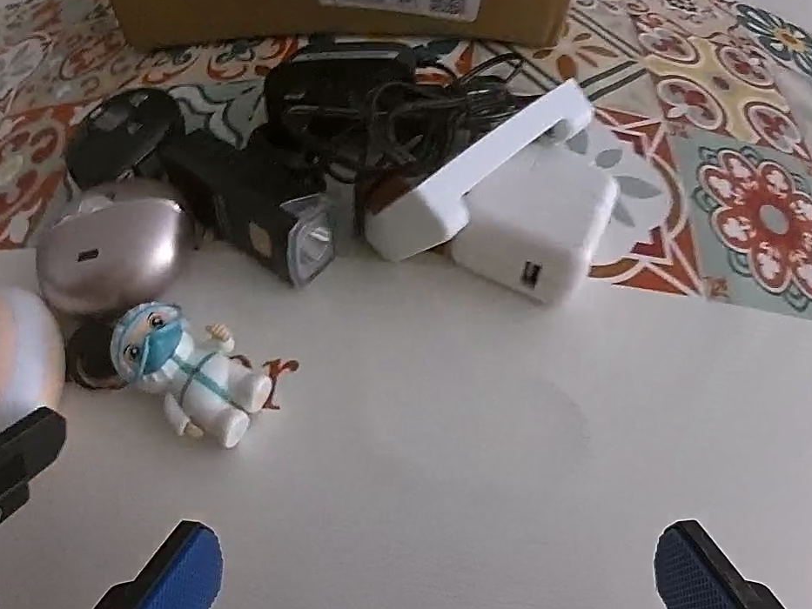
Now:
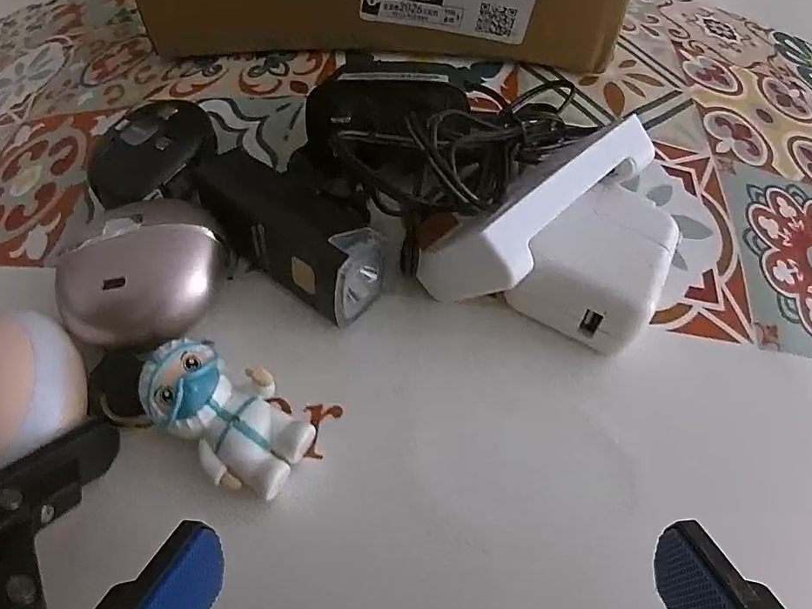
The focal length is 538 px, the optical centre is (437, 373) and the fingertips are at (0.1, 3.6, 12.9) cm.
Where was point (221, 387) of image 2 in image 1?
[183, 343]
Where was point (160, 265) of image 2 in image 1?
[130, 237]
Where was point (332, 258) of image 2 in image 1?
[284, 222]
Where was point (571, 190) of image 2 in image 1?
[504, 150]
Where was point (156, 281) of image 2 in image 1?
[127, 252]
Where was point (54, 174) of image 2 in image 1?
[35, 162]
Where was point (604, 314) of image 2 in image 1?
[542, 265]
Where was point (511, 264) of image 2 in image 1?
[445, 218]
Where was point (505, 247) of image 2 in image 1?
[438, 203]
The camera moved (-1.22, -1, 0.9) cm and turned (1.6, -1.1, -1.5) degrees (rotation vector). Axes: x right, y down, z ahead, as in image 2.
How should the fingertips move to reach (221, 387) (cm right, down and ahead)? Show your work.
In image 1: (183, 343)
Lens distortion: too large to triangulate
Depth ≈ 13.1 cm
Right of the camera ≈ -5.6 cm
Down from the camera ≈ 0.3 cm
From the fingertips = (right, down, depth) − fingertips = (-5.6, 0.3, 13.1) − (0.1, 3.6, 12.9) = (-5.7, -3.3, 0.2) cm
Between the fingers? no
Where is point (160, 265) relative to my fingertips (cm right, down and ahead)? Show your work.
In image 1: (130, 237)
Lens distortion: too large to triangulate
Depth ≈ 14.0 cm
Right of the camera ≈ -8.1 cm
Down from the camera ≈ -3.2 cm
From the fingertips = (right, down, depth) − fingertips = (-8.1, -3.2, 14.0) − (0.1, 3.6, 12.9) = (-8.2, -6.8, 1.1) cm
Between the fingers? no
